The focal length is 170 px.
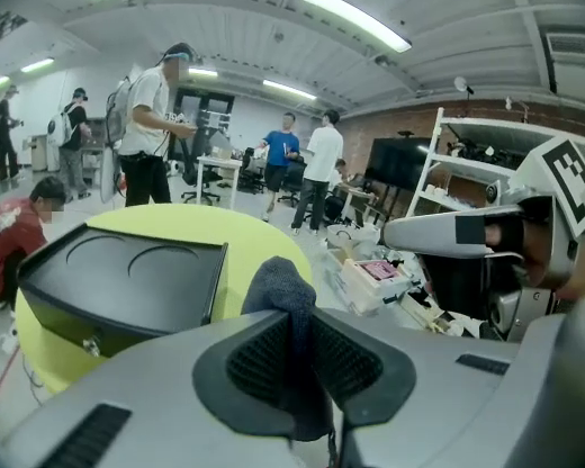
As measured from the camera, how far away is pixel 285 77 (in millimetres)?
3220

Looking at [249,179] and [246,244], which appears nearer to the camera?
[246,244]

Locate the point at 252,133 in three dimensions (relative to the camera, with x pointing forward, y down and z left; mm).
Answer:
(4984, -3259, 1316)

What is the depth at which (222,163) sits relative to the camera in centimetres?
219.6

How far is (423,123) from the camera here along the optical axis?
2159 mm

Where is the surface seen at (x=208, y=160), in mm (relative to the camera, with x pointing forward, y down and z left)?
(2148, -1021, 1179)

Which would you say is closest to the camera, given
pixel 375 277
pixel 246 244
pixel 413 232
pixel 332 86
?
pixel 413 232

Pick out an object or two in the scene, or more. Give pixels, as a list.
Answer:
- cloth [280, 291]

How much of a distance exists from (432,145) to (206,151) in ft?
10.292

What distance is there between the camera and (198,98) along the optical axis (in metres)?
4.140

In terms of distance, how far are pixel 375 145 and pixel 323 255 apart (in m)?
2.228

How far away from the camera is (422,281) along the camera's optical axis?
1.534 meters

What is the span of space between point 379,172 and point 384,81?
2.005m

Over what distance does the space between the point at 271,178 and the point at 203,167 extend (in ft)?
3.667

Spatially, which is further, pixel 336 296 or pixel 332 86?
pixel 332 86

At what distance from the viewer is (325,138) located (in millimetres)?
2014

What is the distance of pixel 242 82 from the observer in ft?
11.590

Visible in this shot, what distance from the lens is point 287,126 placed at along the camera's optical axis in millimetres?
2470
